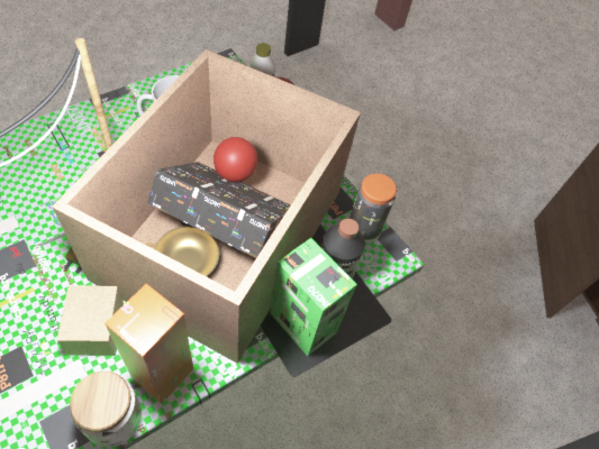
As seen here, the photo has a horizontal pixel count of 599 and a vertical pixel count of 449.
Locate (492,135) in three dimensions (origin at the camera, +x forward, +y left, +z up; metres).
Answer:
(2.483, -0.877, 0.408)

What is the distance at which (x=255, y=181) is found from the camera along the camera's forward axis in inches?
41.62

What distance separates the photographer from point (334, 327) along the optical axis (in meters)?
0.851

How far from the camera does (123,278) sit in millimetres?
806

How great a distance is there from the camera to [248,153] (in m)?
0.927

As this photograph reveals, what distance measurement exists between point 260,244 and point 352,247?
0.482ft

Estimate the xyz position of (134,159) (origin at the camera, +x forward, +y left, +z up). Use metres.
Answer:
(0.845, 0.267, 0.105)

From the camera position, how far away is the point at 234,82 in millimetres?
945

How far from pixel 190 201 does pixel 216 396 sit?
102.6cm

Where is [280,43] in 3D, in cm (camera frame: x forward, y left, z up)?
(270.8, 9.8, 92.7)

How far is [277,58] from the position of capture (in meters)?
2.637

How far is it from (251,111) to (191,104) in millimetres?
111

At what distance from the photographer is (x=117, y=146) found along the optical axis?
792 mm

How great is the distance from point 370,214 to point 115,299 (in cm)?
44.4

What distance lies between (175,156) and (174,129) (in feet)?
0.217

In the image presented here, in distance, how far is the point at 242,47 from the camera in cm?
266.0

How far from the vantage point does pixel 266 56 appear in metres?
1.084

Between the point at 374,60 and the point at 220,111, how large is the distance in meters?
1.864
